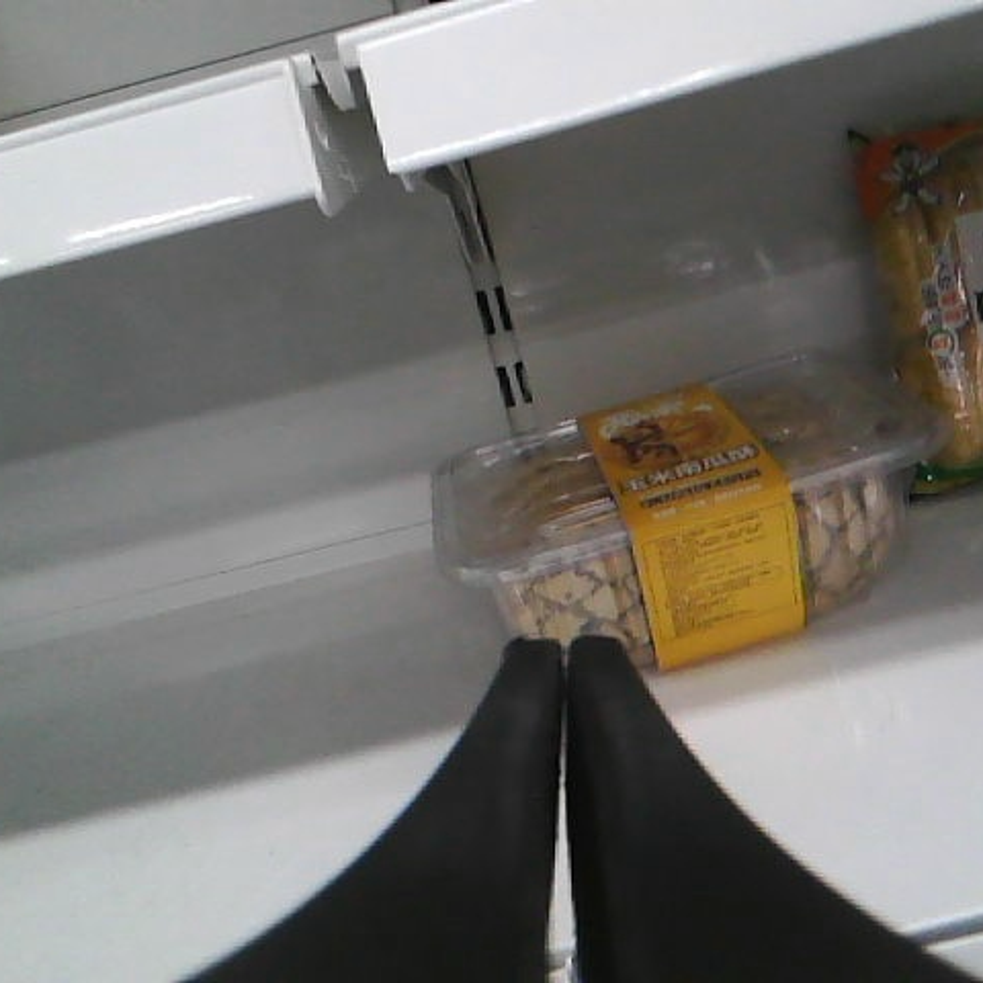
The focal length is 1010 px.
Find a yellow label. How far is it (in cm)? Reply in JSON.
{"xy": [705, 500], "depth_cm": 43.9}
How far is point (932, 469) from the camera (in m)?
0.574
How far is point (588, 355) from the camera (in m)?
0.633
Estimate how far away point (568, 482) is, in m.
0.496
